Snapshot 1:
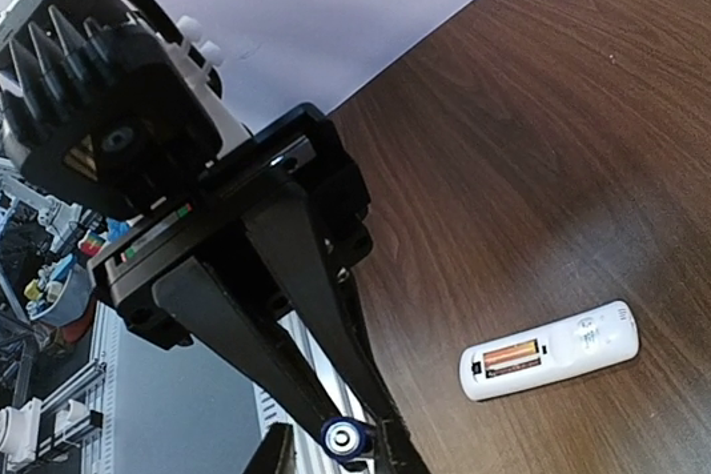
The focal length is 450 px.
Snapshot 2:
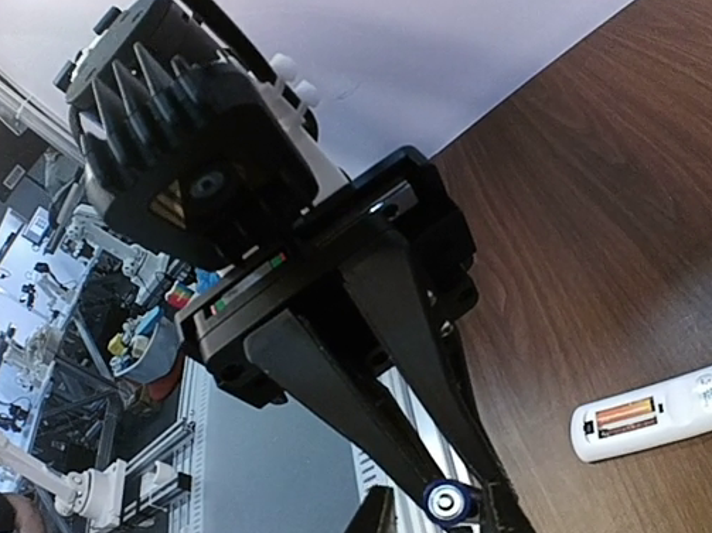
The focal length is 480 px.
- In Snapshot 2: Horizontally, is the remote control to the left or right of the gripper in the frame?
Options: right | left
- right
